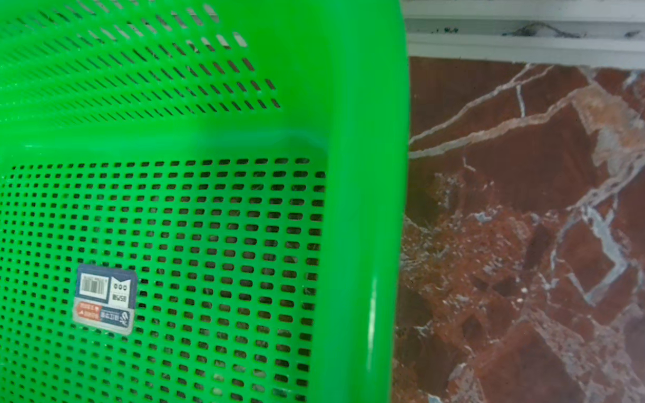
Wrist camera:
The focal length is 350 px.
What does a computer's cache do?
It keeps frequently used data close at hand so it can be accessed faster.
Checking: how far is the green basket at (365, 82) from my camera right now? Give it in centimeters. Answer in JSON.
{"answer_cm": 8.1}
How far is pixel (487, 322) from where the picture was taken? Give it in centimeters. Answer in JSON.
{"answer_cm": 14.3}
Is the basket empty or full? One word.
Empty
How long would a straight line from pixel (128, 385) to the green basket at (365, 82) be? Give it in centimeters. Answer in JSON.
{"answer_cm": 21.6}
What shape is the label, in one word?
Rectangular
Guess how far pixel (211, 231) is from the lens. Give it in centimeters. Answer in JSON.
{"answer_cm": 19.5}
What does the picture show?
A bright green plastic basket with slotted holes and a small label inside sits on a reddish-brown marbled surface with pale veins.
